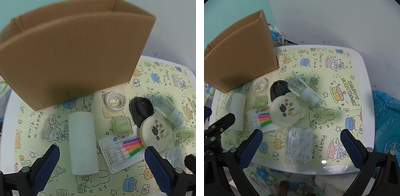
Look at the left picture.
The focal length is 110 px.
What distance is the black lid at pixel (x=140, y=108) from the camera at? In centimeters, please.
roughly 20.5cm

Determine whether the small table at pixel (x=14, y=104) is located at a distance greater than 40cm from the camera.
no

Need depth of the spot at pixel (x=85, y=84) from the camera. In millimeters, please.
roughly 196mm

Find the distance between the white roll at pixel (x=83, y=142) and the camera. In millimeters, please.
roughly 168mm

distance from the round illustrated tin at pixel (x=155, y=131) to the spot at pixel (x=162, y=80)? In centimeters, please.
roughly 14.1cm

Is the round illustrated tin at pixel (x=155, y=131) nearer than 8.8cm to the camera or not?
no

